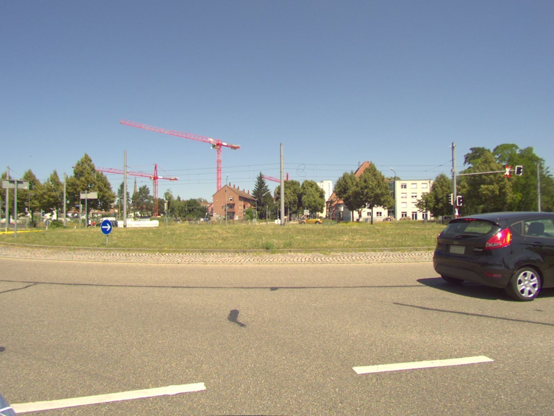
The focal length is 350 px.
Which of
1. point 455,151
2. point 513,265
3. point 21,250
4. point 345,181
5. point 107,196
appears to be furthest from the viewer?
point 345,181

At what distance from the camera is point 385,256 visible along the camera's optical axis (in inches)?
425

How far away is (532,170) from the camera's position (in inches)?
2378

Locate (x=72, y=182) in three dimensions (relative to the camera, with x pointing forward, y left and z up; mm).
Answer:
(66059, 40776, 4841)

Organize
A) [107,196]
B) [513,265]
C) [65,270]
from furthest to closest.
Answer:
1. [107,196]
2. [65,270]
3. [513,265]

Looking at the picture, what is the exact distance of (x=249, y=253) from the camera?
37.8 ft

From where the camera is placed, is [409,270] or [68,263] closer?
[409,270]

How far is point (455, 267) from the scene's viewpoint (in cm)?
598

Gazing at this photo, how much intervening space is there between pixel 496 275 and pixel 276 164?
33788 millimetres

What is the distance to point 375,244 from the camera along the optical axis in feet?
43.8

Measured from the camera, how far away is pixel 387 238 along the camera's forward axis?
55.2 ft

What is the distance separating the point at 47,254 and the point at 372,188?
61695 millimetres

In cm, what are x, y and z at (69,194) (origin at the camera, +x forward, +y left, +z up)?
(6677, 4199, 265)

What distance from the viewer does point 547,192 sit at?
6880 centimetres

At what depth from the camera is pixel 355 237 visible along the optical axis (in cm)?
1632

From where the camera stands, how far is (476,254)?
5.80 metres

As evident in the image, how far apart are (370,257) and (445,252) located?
4.65m

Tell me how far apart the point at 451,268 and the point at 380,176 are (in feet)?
215

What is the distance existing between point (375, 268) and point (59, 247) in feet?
39.1

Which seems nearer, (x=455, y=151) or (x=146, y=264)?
(x=146, y=264)

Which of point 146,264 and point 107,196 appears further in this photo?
point 107,196

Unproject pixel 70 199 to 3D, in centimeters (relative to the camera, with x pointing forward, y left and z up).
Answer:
(6700, 4192, 158)

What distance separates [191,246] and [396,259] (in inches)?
273
